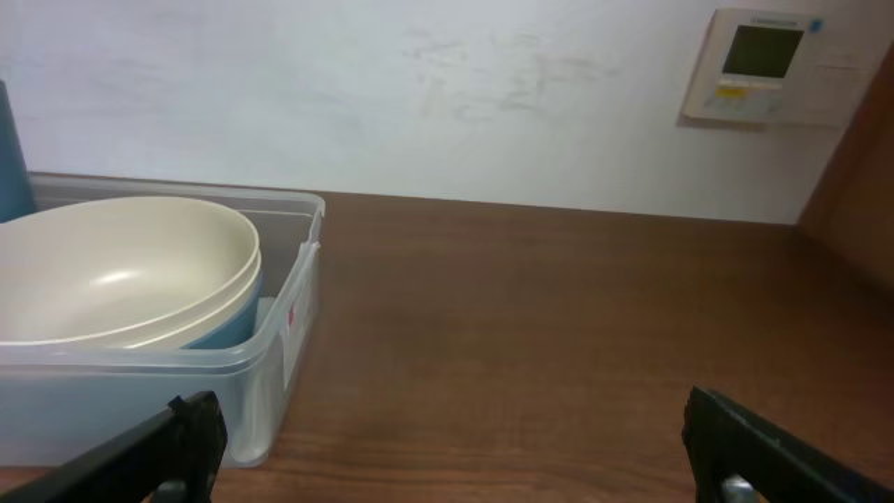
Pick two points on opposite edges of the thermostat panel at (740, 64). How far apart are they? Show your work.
Physical size ≈ 14.2 cm
Opposite edges: (699, 61), (810, 71)
Size in pixels = √((810 − 699)² + (71 − 61)²) = 111 px
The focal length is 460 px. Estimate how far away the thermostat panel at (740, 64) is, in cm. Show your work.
Depth = focal length × physical size / size in pixels = 460 × 14.2 / 111 = 58.8 cm
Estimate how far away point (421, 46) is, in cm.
54.0
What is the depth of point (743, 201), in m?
0.652
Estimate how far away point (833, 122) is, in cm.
59.0
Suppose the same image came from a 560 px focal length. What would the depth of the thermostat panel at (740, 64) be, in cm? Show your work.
Depth = focal length × physical size / size in pixels = 560 × 14.2 / 111 = 71.6 cm
